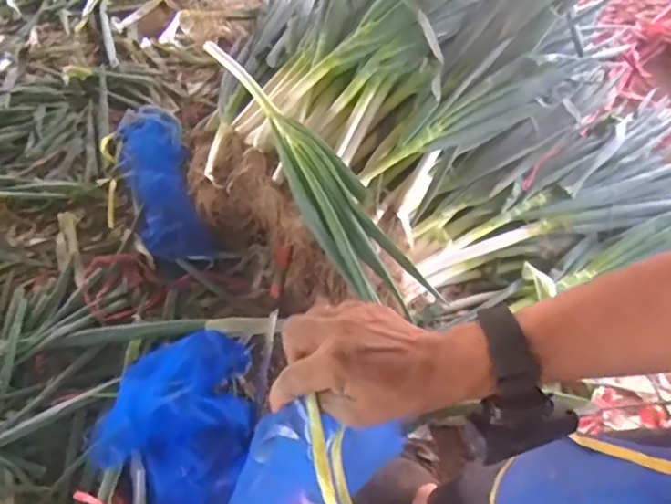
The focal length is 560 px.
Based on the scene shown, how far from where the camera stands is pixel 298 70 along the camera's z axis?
50.25 inches

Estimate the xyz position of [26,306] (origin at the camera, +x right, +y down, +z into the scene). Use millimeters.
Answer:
(-691, 121, 1263)

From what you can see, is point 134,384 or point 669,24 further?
point 669,24

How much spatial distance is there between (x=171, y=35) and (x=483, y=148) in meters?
1.015

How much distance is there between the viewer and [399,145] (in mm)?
1158

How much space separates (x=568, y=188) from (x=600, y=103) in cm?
25.3

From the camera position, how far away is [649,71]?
154.9cm

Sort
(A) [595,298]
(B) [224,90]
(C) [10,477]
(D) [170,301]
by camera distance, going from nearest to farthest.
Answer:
1. (A) [595,298]
2. (C) [10,477]
3. (D) [170,301]
4. (B) [224,90]

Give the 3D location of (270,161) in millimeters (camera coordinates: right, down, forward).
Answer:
(-141, -196, 1216)

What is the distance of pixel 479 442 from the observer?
36.8 centimetres

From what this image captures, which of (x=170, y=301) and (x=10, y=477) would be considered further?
(x=170, y=301)

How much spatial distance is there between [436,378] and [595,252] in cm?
101.2

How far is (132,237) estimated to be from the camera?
4.499 ft

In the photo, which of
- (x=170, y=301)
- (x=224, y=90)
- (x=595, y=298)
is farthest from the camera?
(x=224, y=90)

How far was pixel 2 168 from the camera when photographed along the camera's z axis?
1454 mm

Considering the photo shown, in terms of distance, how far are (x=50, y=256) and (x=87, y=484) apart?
1.847ft

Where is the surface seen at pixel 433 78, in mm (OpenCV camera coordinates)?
(206, -364, 1187)

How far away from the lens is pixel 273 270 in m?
1.288

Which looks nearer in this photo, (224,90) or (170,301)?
(170,301)

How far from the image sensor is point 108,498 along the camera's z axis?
106.1 cm

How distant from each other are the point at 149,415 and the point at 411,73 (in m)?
0.880

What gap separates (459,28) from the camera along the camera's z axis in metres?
1.174

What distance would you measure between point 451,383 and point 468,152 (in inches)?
37.80
